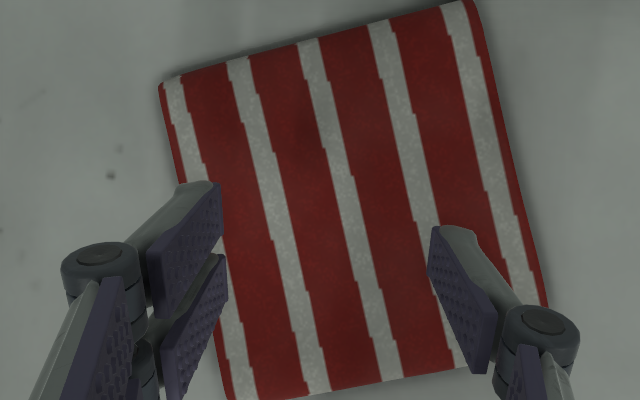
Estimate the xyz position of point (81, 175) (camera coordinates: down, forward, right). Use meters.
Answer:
(-0.012, 0.217, -0.120)

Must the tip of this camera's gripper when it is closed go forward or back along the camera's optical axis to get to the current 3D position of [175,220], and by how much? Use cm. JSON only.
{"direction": "back", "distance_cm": 2.3}

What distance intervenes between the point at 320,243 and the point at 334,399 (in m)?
0.08

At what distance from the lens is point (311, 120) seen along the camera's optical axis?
19.9 cm

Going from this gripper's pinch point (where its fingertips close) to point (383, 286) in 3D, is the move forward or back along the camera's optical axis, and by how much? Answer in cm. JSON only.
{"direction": "forward", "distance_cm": 6.5}

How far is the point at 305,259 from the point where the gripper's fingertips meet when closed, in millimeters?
71

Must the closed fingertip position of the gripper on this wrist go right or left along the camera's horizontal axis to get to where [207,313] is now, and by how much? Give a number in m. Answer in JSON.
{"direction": "left", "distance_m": 0.036}

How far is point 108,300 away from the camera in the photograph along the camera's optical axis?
0.08 m

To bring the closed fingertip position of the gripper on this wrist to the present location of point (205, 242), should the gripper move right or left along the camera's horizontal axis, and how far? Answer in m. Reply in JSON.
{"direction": "left", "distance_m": 0.035}

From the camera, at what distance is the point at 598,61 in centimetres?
19.6

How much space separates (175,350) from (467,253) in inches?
3.23

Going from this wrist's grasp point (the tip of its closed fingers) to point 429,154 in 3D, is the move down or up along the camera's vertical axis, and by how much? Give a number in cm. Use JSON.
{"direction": "up", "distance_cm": 4.2}

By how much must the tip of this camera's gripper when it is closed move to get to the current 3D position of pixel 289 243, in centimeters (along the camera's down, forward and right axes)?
(-0.1, 7.1, -1.6)

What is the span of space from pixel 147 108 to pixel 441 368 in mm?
187

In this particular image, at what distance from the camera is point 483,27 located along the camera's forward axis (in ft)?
0.66

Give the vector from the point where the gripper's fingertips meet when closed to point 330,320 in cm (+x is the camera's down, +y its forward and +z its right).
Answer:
(3.4, 6.6, 0.3)

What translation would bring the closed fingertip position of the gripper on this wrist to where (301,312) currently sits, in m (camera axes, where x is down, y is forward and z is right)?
(0.031, 0.068, -0.010)

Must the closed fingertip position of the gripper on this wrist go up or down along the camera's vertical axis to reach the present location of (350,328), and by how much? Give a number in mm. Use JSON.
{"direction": "down", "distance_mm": 37}

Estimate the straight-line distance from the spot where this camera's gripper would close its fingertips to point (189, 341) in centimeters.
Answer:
4.3

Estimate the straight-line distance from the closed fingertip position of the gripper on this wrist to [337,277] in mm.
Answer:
70
